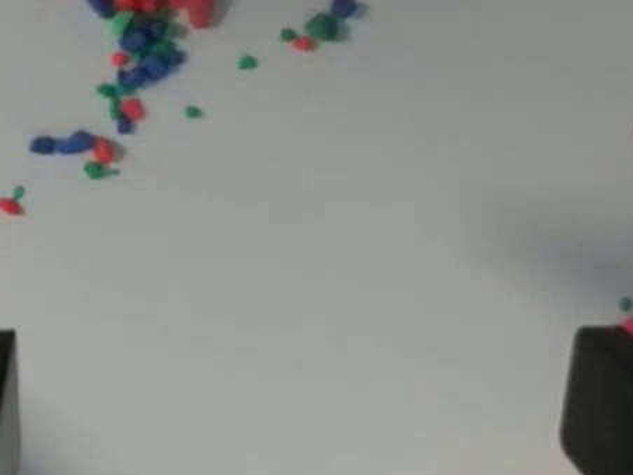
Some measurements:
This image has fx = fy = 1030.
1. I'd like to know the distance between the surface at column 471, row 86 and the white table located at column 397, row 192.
3.1 centimetres.
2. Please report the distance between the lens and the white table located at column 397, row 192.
26.5 centimetres.
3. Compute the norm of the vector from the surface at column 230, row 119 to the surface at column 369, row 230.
4.8 centimetres.
